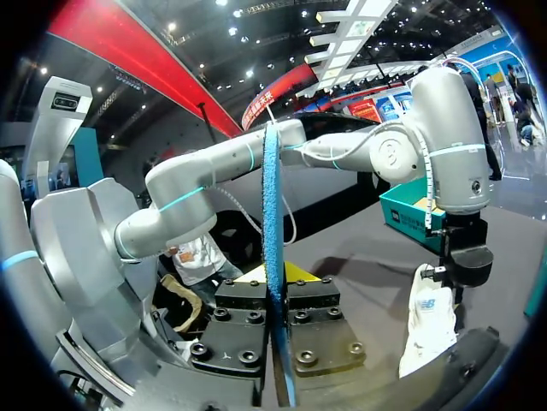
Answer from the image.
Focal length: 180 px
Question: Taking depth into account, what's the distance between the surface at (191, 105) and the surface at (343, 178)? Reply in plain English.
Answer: The segment joining the surface at (191, 105) and the surface at (343, 178) has a length of 504 cm.

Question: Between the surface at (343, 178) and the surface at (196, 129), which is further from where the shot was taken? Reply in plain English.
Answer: Looking at the surface at (196, 129) and the surface at (343, 178), the one further back is the surface at (196, 129).

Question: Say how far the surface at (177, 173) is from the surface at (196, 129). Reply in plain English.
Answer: The vector from the surface at (177, 173) to the surface at (196, 129) has a length of 585 cm.

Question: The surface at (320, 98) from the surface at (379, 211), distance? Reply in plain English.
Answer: In the real scene, the surface at (320, 98) and the surface at (379, 211) are separated by 592 cm, point to point.

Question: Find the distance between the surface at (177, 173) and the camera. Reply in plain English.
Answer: In camera coordinates, the surface at (177, 173) has a depth of 34 cm.

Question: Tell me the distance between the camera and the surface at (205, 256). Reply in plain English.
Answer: The surface at (205, 256) lies at roughly 115 cm from the camera.

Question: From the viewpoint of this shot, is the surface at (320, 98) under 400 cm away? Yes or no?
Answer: no

